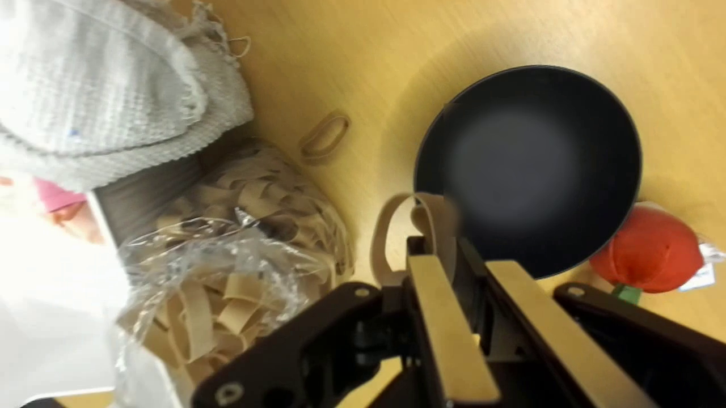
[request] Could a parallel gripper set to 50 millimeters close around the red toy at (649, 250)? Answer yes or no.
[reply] No
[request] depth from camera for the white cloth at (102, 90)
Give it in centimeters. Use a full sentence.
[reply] From where the picture was taken, the white cloth at (102, 90) is about 22.8 centimeters away.
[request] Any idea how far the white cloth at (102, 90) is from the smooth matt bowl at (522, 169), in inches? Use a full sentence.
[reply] Between the white cloth at (102, 90) and the smooth matt bowl at (522, 169), the distance is 12.9 inches.
